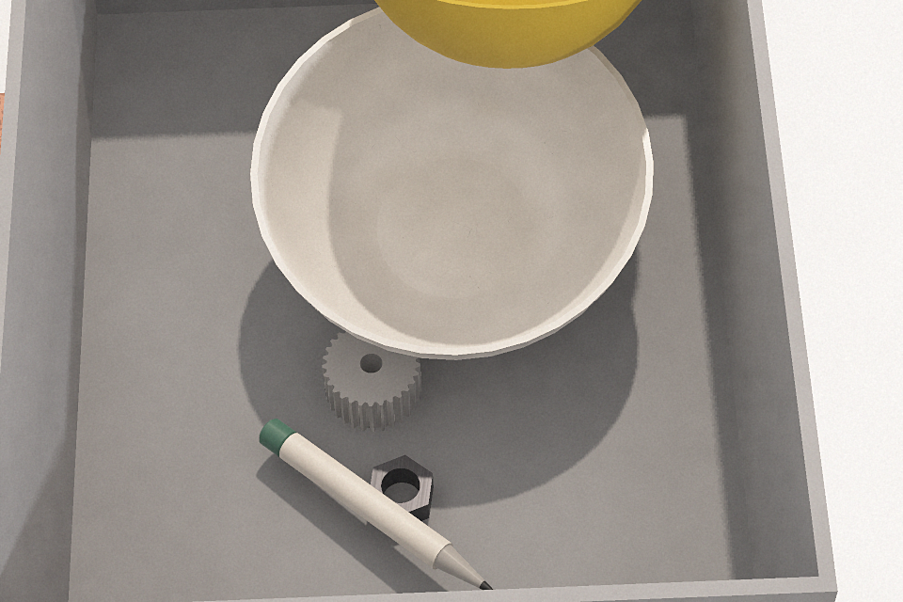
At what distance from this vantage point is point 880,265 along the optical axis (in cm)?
110.3

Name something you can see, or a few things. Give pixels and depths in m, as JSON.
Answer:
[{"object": "nut", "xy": [406, 475], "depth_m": 1.040}, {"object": "marker", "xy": [367, 501], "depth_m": 1.013}]

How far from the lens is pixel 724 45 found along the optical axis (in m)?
1.05

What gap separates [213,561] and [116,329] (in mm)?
124

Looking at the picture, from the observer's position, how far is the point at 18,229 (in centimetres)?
93.5

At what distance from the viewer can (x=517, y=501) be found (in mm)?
1041

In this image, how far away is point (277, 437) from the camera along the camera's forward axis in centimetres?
103.4

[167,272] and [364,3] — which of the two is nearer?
[167,272]

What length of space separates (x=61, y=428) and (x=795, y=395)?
32.2 cm

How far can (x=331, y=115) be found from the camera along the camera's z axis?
108.3cm

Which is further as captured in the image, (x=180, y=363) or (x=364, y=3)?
(x=364, y=3)

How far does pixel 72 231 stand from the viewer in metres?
1.07

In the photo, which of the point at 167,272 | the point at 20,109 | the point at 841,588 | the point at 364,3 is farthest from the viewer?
the point at 364,3

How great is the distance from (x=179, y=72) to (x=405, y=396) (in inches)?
8.62

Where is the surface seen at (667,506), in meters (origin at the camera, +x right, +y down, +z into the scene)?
(0.092, 0.088, 1.038)

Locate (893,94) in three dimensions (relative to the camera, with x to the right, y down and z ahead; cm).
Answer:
(20.9, -9.8, 115.2)

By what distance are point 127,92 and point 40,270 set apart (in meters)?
0.19

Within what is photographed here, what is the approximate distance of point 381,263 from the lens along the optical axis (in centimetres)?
108.1
